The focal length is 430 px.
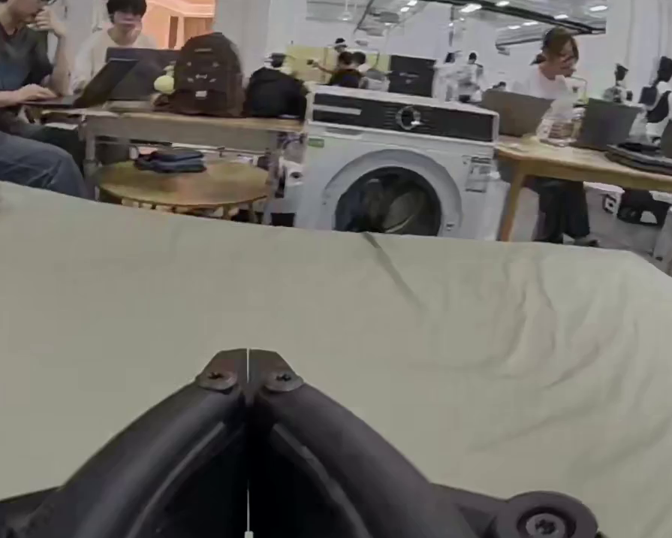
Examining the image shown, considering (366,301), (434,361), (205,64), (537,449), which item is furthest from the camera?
(205,64)

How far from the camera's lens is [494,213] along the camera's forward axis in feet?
4.493

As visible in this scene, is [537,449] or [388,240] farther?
[388,240]

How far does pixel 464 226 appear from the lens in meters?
1.337

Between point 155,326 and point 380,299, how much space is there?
327mm

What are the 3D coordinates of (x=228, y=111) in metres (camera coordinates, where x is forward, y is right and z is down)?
(1.218, -0.325, -0.481)

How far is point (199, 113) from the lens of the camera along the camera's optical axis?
121.1 cm

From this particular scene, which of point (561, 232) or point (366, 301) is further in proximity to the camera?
point (561, 232)

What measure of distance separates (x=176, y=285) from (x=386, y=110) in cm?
83.6

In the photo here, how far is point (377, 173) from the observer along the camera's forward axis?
1259mm

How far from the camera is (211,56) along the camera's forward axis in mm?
1150

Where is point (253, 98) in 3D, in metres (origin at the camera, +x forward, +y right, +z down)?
(1.283, -0.260, -0.548)

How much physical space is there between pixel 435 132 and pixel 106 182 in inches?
47.44

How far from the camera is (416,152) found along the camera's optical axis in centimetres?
121.4

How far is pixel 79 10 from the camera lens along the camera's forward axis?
4.213 meters

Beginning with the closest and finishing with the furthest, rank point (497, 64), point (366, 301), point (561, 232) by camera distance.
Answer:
point (366, 301), point (561, 232), point (497, 64)

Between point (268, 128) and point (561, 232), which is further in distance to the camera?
point (561, 232)

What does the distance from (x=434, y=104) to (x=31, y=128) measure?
145.7 centimetres

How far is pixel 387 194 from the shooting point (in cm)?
134.5

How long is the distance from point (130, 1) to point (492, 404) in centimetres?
209.9

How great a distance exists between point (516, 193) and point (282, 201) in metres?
0.830

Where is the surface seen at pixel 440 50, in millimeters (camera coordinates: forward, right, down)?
(6935, 2041, -3785)

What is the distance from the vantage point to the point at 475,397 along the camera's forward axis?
1.521ft
